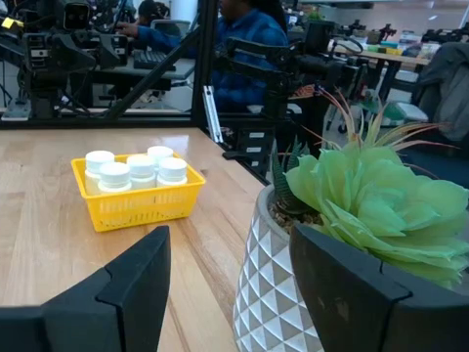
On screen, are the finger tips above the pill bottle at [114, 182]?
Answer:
No
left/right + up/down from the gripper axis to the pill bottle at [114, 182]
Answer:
Left: 10.8 cm, down: 7.3 cm
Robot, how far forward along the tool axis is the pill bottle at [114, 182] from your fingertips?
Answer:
24.6 cm
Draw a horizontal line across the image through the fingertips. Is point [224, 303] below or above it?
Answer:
Below
